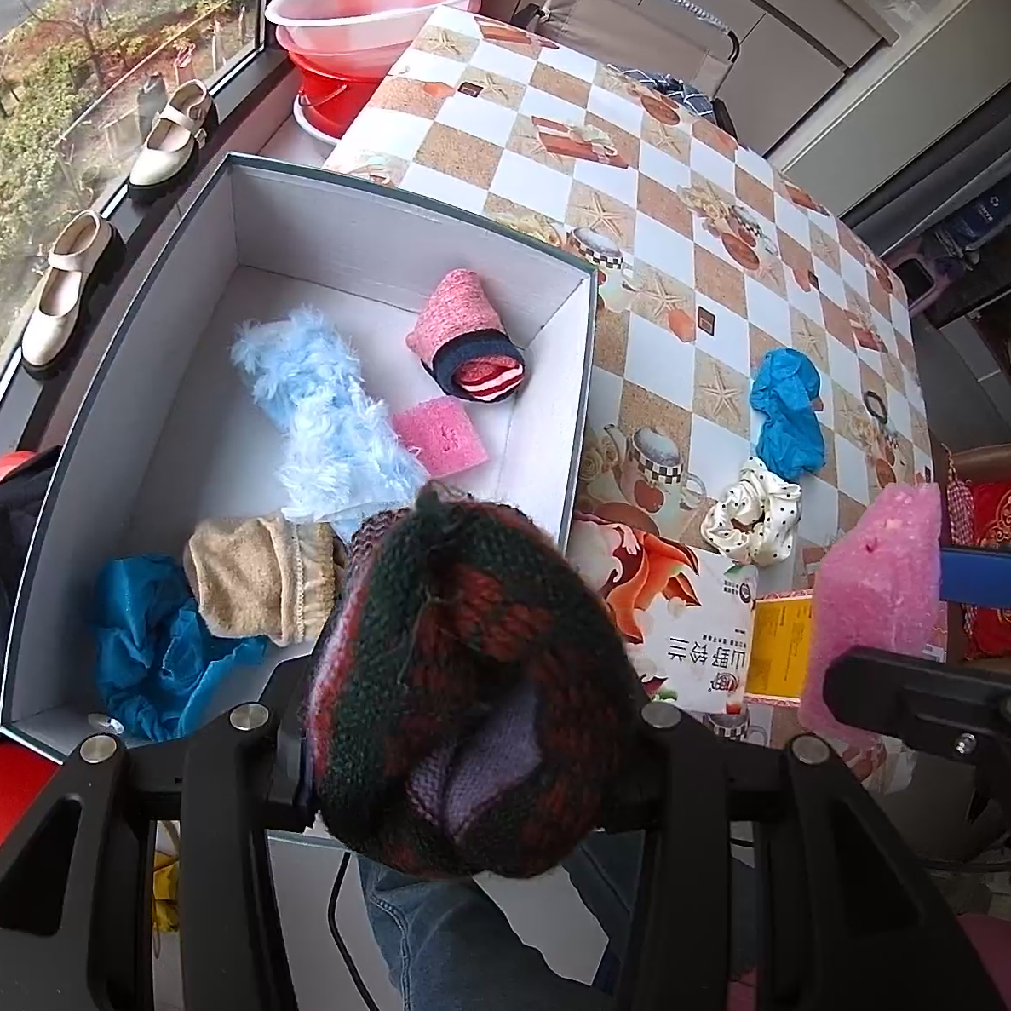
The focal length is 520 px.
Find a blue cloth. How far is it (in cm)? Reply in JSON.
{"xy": [160, 667], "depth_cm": 20.2}
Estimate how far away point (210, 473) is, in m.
0.266
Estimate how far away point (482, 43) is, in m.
0.419
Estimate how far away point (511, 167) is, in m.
0.381
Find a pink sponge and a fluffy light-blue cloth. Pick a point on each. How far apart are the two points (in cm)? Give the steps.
Pink sponge: pixel (434, 432), depth ≈ 28.6 cm
Fluffy light-blue cloth: pixel (345, 470), depth ≈ 21.7 cm
Difference in the image plane ≈ 4.2 cm
Depth difference = 28.6 - 21.7 = 6.9 cm
Total distance = sqrt(difference in the image plane^2 + depth difference^2) = sqrt(4.2^2 + 6.9^2) = 8.1 cm
